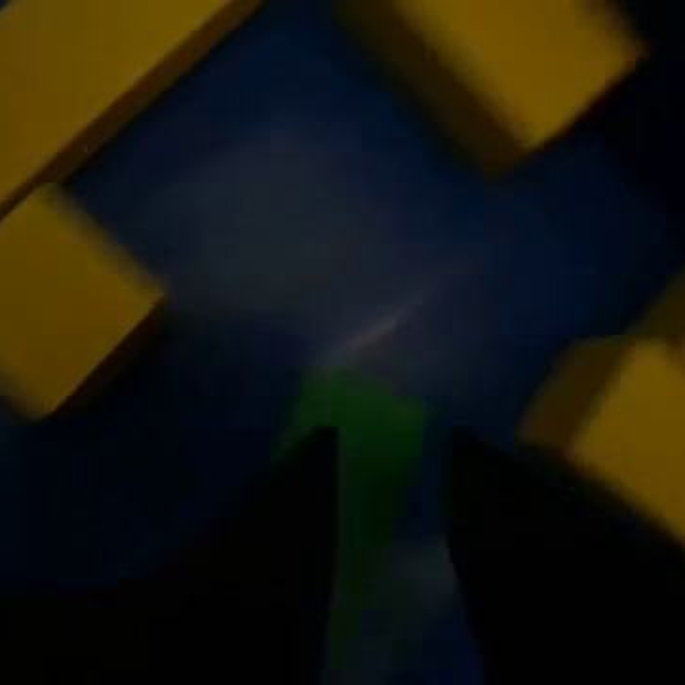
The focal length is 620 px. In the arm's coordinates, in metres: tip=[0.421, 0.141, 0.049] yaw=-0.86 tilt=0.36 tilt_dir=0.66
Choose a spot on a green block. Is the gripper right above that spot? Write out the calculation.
Green block: pixel (360, 442)
Where the gripper would land: (376, 432)
Gap right in the image ≈ -0.003 m
Gap up in the image ≈ -0.002 m
Image right, in the arm's axes = (cos(yaw), sin(yaw)) = (cos(-0.86), sin(-0.86)) = (0.652, -0.758)
Image up, in the arm's axes = (-sin(yaw), cos(yaw)) = (0.758, 0.652)
Move = gap right · image right + gap up · image up = -0.003 · (0.652, -0.758) + (-0.002) · (0.758, 0.652) = (-0.003, 0.001) m
Target = tip + move = (0.421, 0.141) + (-0.003, 0.001) = (0.418, 0.142) m
Length of the move = √((-0.003)² + 0.001²) = 0.003 m
Lined up (within 0.02 m)? 0.003 < 0.02, so yes
